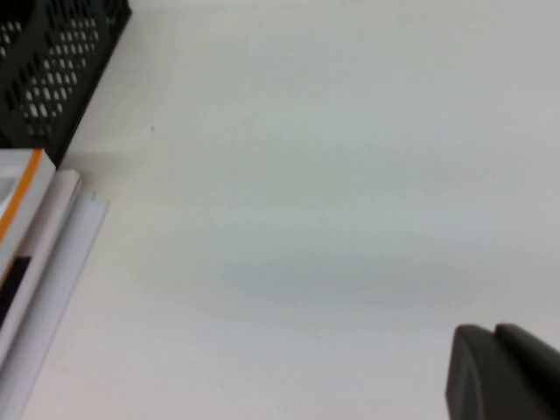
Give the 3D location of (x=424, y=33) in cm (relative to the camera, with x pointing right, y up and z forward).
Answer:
(14.0, 18.0, 51.2)

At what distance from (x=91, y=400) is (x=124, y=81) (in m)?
0.306

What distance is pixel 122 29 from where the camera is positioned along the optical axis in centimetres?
55.7

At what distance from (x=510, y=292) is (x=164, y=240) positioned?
0.801 ft

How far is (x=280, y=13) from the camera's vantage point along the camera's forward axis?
55.3 centimetres

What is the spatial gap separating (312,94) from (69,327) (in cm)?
27.8

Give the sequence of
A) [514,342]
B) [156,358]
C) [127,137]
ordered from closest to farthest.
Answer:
1. [514,342]
2. [156,358]
3. [127,137]

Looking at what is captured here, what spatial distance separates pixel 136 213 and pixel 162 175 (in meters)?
0.041

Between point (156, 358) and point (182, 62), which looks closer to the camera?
point (156, 358)

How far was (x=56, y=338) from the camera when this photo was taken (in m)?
0.361

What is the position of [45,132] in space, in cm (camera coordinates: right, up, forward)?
(-18.9, 7.2, 43.6)

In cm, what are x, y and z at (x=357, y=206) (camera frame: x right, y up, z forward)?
(6.0, 1.1, 40.0)

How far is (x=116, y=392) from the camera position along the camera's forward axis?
1.099ft

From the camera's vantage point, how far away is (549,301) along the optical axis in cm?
34.2

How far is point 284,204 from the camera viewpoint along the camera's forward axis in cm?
40.9

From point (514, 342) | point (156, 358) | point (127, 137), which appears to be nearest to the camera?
point (514, 342)

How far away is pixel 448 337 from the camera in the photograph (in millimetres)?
335

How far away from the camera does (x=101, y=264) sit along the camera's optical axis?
0.392 meters

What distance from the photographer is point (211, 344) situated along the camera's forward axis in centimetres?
34.7

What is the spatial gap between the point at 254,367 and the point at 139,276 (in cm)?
11.0

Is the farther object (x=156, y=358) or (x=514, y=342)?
(x=156, y=358)

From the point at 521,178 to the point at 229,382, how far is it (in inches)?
10.22

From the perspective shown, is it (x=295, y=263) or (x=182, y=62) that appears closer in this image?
(x=295, y=263)
